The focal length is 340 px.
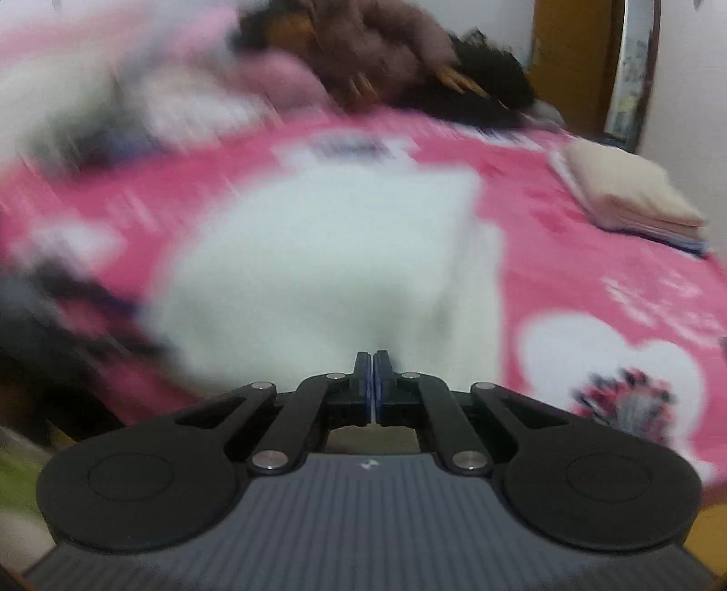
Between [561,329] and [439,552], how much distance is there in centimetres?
23.2

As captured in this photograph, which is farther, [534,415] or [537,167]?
[537,167]

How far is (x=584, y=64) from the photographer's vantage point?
5.686ft

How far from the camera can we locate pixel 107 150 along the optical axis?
19.50 inches

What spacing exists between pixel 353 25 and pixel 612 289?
36.62 inches

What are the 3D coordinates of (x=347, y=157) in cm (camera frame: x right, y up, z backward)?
(-3.6, 20.6, -53.8)

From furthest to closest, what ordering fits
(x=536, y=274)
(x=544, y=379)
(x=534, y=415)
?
(x=536, y=274)
(x=544, y=379)
(x=534, y=415)

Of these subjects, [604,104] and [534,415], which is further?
[604,104]

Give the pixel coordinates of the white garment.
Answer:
[318, 264]

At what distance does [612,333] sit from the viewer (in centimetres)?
22.0

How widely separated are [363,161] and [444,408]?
503mm

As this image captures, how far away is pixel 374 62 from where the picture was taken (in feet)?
2.771

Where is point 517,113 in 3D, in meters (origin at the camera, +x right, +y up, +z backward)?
(0.436, 0.495, -0.849)

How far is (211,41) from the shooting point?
2.350 feet

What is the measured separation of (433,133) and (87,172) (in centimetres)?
77.0

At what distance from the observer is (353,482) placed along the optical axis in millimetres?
51

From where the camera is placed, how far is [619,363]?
19.4 centimetres

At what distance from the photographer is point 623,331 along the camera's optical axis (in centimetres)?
22.3
